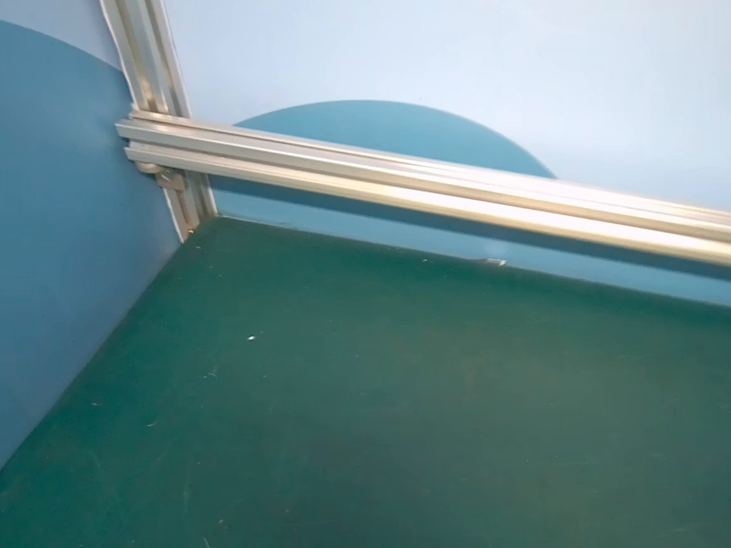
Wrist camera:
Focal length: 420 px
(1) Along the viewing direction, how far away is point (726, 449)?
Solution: 25.9 cm
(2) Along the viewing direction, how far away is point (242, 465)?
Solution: 26.1 cm
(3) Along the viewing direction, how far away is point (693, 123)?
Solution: 31.5 cm
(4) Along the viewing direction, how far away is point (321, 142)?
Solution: 36.7 cm
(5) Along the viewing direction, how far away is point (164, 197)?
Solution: 42.7 cm
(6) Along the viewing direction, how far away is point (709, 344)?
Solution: 32.4 cm
